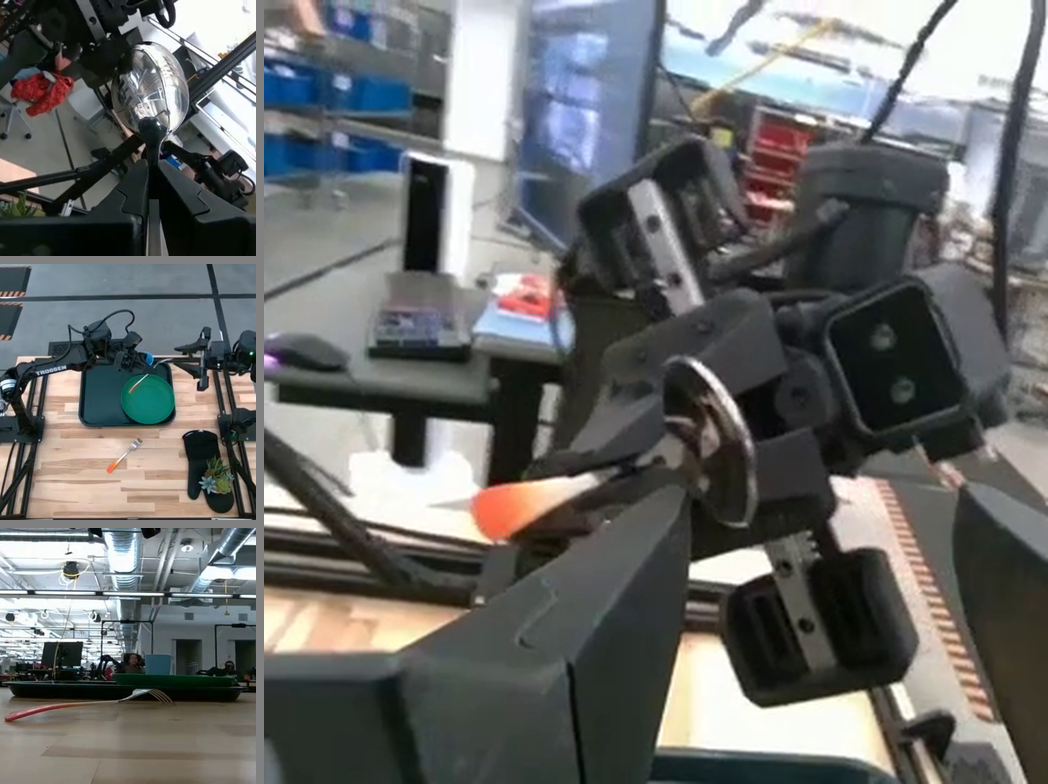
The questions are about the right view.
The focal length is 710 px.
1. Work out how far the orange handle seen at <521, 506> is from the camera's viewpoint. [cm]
about 21.6 cm
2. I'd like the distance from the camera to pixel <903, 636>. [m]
about 0.207 m
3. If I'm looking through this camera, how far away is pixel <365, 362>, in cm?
about 132.0 cm
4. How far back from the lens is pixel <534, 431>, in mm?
about 1311 mm
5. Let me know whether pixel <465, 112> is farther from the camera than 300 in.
no
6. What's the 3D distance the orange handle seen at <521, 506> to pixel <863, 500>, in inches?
about 131.6 in
